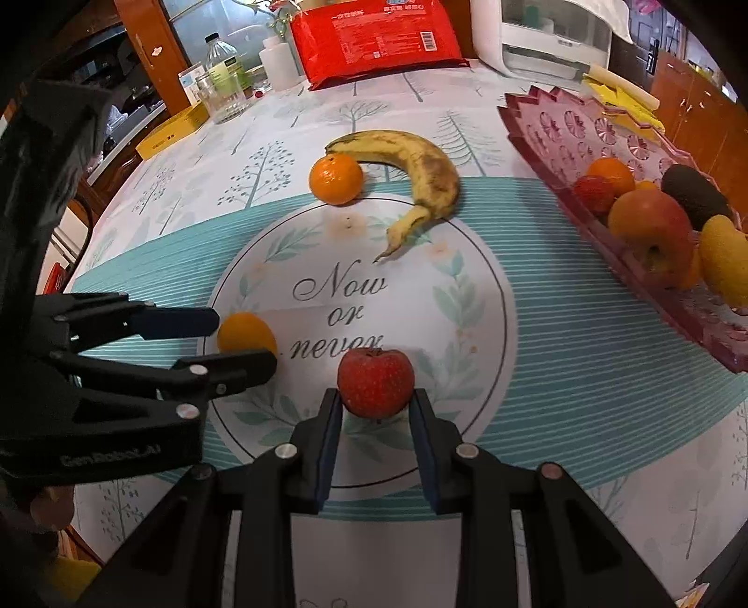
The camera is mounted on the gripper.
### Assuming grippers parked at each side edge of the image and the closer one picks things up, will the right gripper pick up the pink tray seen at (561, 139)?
Yes

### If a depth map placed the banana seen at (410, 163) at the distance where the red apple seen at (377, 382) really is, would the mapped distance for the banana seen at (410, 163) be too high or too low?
Too low

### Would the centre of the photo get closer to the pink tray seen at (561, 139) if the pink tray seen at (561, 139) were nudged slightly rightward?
No

